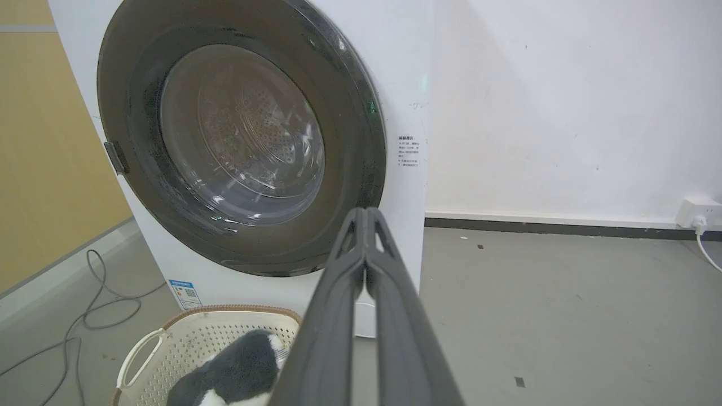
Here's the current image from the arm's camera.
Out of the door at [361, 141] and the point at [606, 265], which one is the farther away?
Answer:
the point at [606, 265]
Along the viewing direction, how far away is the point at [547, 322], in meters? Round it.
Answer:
0.67 m
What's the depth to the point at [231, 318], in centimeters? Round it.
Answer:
58 cm
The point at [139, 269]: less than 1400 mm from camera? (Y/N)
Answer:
Y
